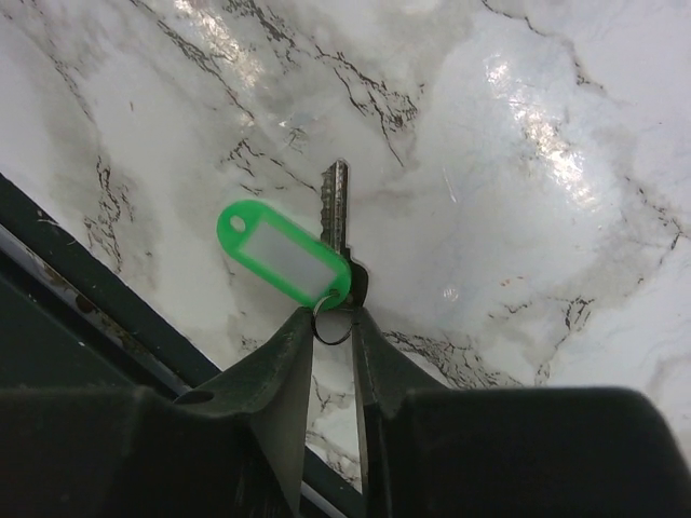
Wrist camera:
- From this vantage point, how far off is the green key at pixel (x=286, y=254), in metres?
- 0.141 metres.
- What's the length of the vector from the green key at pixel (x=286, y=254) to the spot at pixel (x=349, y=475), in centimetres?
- 11.5 centimetres.
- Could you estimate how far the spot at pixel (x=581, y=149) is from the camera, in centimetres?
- 11.9 centimetres.
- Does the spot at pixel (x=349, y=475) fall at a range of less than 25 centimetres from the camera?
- Yes.
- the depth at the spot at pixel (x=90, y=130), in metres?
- 0.129 metres.
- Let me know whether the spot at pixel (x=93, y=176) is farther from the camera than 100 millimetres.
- Yes.
